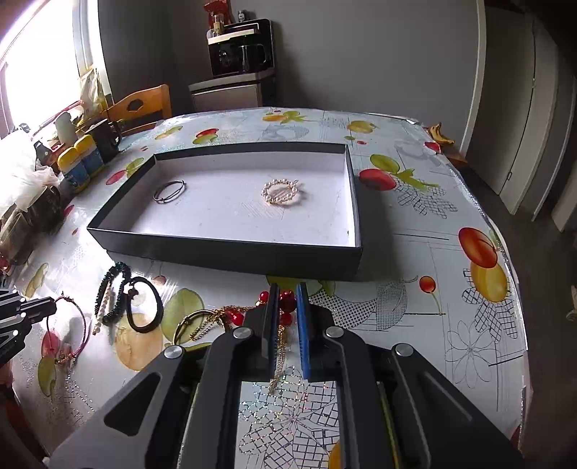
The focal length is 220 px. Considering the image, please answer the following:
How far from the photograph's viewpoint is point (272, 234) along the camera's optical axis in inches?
8.27

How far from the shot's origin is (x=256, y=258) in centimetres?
16.4

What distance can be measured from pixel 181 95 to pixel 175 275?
5.293 feet

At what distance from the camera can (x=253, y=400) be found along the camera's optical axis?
114mm

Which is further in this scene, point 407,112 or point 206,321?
point 407,112

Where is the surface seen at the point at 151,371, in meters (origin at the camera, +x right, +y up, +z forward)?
(-0.040, -0.041, 0.049)

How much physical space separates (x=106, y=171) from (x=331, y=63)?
125.1 centimetres

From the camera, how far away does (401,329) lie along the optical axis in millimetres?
138

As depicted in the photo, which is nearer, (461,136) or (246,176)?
(246,176)

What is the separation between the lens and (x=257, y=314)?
0.288 feet

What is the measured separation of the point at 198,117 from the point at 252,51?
751 millimetres

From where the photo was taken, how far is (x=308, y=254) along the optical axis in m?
0.151

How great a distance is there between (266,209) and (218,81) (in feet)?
3.438

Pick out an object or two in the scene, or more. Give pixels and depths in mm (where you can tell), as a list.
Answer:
- pearl ring clip (282,193)
- box (224,253): 165 mm
- silver hoop (170,191)

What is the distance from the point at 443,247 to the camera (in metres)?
0.185

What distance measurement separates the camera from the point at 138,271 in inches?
7.55

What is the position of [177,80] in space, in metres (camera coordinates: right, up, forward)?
(-0.763, 1.098, 1.133)

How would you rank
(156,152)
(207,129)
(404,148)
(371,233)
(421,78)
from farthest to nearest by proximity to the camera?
(421,78), (207,129), (156,152), (404,148), (371,233)
